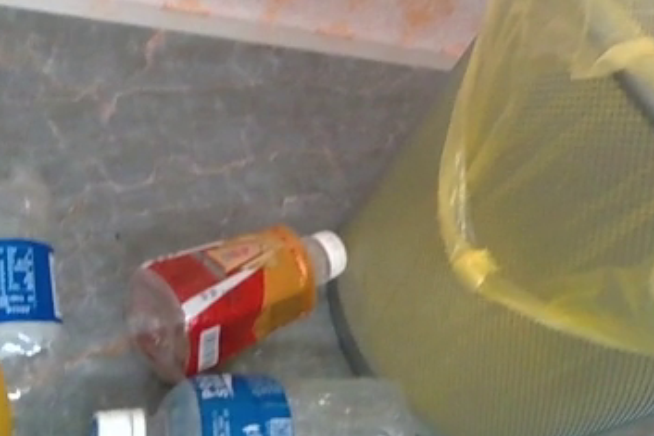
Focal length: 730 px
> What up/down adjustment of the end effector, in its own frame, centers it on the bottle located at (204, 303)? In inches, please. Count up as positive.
-6.8
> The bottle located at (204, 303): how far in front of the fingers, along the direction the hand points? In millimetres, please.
223
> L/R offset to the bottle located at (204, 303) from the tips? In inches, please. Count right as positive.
-3.1
